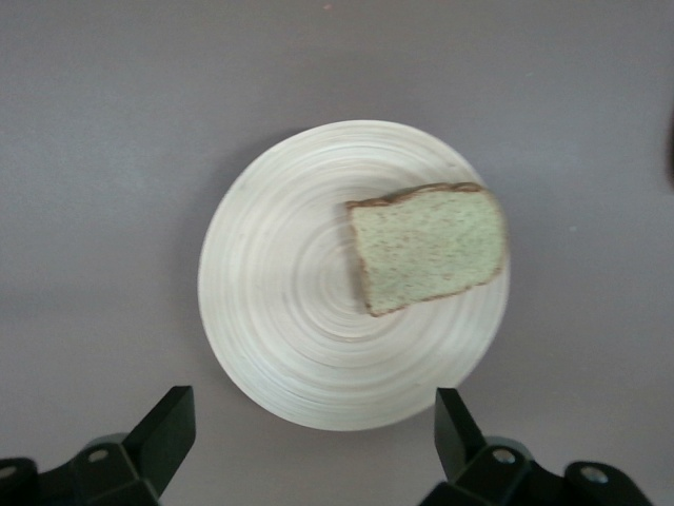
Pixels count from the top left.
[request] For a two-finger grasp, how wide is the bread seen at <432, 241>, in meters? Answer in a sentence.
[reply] For the bread seen at <432, 241>, the width is 0.142 meters.
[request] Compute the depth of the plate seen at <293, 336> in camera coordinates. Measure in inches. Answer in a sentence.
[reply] The plate seen at <293, 336> appears at a camera distance of 16.2 inches.
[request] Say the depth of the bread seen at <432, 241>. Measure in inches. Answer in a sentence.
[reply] The depth of the bread seen at <432, 241> is 15.6 inches.
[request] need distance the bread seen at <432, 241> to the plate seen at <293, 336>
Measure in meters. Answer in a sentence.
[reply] The plate seen at <293, 336> lies at a distance from the bread seen at <432, 241> of about 0.167 meters.
